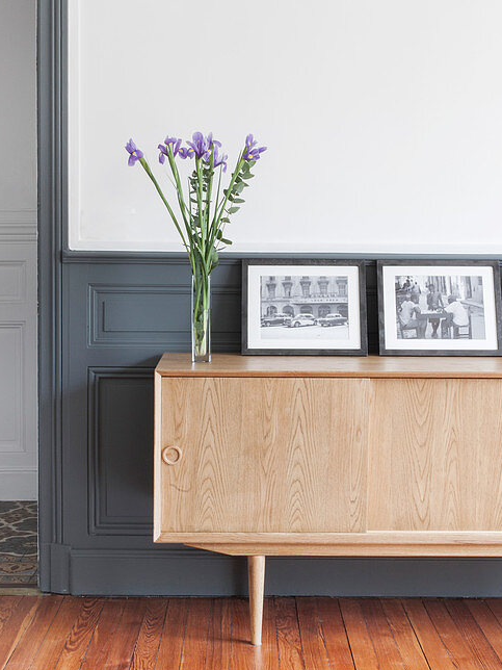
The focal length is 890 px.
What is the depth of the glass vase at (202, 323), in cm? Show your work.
Edge pixels: (201, 276), (201, 361)
Physical size ≈ 24.3 cm
Apparent size = 361 - 276 = 85 px
Depth = focal length × physical size / apparent size = 890 × 24.3 / 85 = 254.4 cm
